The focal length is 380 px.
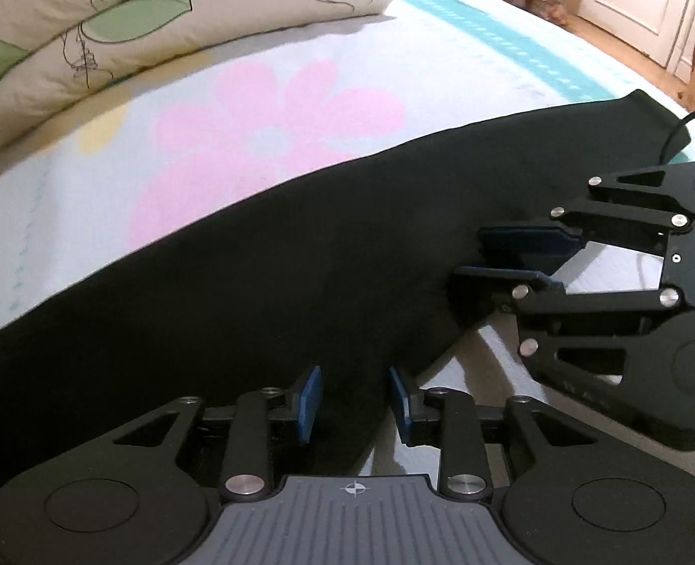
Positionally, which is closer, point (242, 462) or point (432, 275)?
point (242, 462)

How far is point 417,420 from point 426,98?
0.879 feet

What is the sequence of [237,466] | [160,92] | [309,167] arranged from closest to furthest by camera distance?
[237,466] < [309,167] < [160,92]

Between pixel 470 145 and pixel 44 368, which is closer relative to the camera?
pixel 44 368

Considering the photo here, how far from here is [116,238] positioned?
0.695ft

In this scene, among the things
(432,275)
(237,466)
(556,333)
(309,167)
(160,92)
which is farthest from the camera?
(160,92)

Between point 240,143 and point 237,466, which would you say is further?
point 240,143

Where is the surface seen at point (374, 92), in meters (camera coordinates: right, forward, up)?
(0.023, 0.284, 0.162)

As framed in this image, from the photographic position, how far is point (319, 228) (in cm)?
18.3

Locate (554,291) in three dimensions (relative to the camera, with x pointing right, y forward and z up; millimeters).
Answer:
(74, 118, -3)

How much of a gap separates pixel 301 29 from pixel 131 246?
1.145ft

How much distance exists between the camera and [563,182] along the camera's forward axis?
0.207m

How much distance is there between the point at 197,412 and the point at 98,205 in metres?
0.228

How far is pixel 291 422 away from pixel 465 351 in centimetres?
8.9

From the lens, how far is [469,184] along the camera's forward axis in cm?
20.2

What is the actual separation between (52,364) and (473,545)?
7.47 inches

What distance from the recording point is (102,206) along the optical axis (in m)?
0.230

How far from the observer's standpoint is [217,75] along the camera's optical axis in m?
0.325

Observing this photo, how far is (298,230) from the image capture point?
7.11 inches

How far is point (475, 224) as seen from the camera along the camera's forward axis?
0.614ft

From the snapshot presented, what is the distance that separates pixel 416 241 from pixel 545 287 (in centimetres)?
7.3

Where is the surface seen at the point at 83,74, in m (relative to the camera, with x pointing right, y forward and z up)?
(-0.318, 0.303, 0.248)

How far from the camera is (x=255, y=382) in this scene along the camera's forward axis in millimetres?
146
